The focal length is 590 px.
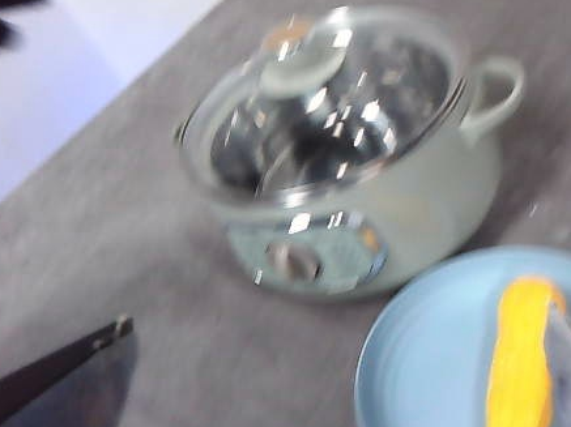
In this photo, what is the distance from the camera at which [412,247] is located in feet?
1.370

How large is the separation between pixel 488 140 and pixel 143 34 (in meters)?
1.137

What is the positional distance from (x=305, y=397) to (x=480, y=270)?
16.2cm

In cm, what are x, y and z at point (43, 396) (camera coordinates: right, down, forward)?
(-3.8, 2.9, 9.7)

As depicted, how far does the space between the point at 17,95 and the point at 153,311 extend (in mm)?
1044

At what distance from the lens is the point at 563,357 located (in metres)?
0.117

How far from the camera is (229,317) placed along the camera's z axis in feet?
1.738

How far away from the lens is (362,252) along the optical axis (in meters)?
0.403

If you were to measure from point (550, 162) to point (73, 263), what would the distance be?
512 millimetres

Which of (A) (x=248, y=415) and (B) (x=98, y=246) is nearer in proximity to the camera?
(A) (x=248, y=415)

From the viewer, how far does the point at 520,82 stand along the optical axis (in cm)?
39.3

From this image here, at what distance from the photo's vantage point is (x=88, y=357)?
110 millimetres

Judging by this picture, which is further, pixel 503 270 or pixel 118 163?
pixel 118 163

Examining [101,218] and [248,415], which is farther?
[101,218]

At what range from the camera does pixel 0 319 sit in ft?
2.198

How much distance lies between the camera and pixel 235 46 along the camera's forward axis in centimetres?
92.2

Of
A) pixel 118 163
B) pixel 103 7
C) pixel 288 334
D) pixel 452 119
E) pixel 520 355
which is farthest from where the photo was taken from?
pixel 103 7

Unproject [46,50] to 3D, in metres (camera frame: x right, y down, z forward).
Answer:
(-0.547, -0.377, 1.436)

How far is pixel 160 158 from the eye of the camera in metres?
0.774

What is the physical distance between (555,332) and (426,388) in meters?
0.293

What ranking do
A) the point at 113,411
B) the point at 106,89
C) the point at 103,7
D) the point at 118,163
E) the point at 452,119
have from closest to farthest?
the point at 113,411 → the point at 452,119 → the point at 118,163 → the point at 103,7 → the point at 106,89

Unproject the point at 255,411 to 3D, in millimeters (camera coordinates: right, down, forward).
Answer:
(-22, 151, 451)

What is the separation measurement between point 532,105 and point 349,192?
275 millimetres
